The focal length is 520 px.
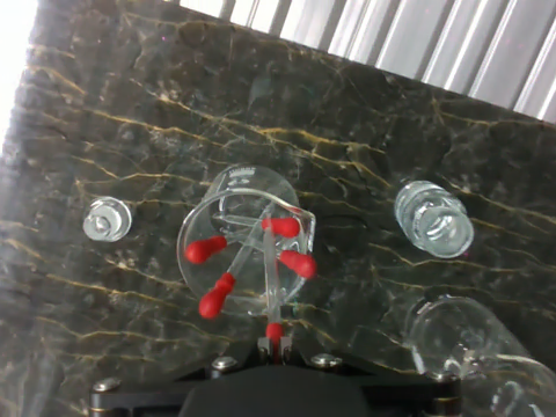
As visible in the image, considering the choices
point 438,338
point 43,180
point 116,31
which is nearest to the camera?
point 116,31

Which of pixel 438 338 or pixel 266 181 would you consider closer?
pixel 266 181

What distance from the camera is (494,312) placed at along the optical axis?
0.459 meters

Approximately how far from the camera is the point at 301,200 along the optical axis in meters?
0.437

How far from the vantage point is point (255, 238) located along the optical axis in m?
0.387

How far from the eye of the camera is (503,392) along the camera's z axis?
440mm

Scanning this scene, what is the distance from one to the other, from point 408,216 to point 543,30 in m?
0.182

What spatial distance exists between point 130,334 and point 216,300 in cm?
17.4

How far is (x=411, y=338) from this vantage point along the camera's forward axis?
461mm

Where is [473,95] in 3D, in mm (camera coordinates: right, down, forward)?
(156, -90, 417)

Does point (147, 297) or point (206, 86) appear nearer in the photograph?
point (206, 86)

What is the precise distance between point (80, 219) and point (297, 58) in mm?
223

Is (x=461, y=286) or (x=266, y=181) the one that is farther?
(x=461, y=286)

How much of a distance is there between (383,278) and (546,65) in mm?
215

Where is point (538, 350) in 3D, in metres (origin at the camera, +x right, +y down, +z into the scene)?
(0.231, 0.126, 0.466)

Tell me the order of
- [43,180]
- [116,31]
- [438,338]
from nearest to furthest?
[116,31] < [43,180] < [438,338]

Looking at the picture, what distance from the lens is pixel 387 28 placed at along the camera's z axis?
1.332 feet

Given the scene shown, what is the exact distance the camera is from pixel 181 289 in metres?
0.455

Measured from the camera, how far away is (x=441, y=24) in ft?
1.331

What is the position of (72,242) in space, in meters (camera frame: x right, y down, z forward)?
(-0.174, 0.029, 0.447)

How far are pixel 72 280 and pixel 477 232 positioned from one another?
1.142 ft

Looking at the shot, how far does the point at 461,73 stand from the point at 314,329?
247 mm

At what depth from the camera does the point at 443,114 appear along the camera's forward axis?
41.9 centimetres
